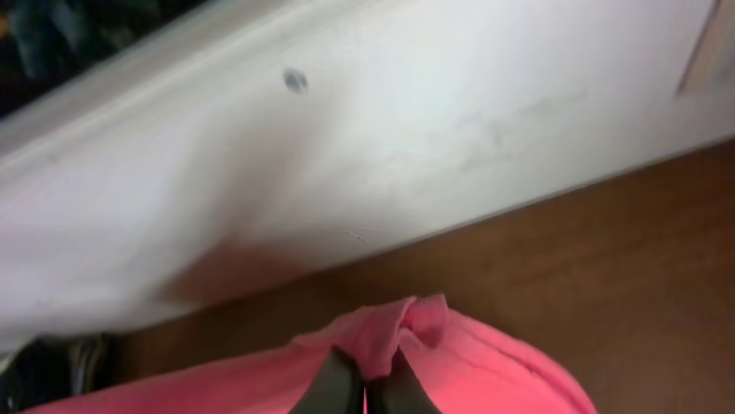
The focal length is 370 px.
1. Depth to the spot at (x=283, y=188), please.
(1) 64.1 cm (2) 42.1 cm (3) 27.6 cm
(2)
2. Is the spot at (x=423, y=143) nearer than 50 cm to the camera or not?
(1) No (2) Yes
(2)
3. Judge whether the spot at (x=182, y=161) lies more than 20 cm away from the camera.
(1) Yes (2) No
(1)
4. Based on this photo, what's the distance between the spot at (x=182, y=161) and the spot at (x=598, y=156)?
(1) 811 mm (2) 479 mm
(2)
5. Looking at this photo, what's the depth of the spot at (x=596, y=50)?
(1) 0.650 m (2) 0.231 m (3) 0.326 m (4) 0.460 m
(3)
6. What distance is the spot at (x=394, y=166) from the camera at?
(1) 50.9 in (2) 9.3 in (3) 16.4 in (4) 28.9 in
(3)
